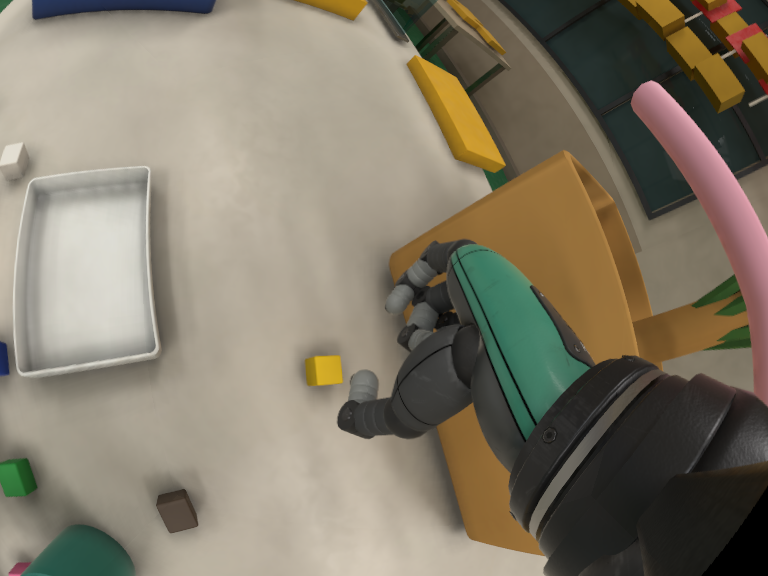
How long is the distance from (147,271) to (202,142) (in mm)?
181

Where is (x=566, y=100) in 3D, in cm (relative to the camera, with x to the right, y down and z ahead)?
(186.8, -192.0, 233.5)

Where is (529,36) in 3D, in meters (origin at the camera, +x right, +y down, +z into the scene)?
(1.672, -2.890, 2.397)

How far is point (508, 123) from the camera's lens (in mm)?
2908

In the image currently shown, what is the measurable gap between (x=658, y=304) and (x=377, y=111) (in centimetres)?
293.9

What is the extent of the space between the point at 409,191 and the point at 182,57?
429 mm

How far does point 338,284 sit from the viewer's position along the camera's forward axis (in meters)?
0.35

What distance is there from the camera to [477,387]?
8.4 centimetres

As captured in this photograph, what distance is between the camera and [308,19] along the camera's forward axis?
496 millimetres

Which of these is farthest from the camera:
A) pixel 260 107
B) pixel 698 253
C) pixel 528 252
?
pixel 698 253

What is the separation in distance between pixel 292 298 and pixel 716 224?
0.37m

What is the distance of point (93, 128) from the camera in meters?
0.20

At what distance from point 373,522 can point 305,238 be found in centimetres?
33.5

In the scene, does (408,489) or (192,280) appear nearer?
(192,280)

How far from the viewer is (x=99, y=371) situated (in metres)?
0.17

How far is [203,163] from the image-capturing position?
28.4 centimetres

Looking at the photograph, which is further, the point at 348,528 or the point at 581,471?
the point at 348,528

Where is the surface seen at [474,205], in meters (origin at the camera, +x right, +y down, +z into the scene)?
(0.085, -0.078, 0.273)

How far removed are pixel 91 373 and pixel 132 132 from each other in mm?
262

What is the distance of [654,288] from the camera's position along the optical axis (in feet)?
6.59

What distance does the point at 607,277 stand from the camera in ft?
0.60

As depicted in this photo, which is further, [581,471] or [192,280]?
[192,280]

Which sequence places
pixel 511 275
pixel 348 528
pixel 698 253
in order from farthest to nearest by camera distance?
pixel 698 253, pixel 348 528, pixel 511 275
